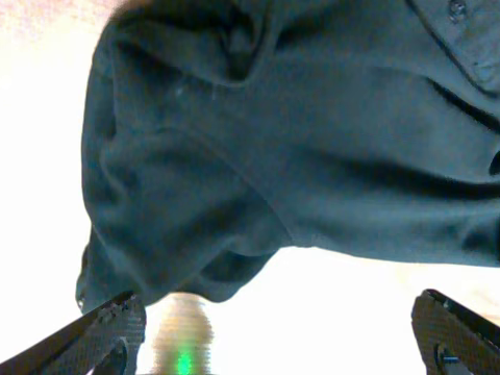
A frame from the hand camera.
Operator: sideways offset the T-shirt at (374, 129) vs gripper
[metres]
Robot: Right 0.059 metres
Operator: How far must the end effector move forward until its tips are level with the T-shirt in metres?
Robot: 0.133 metres
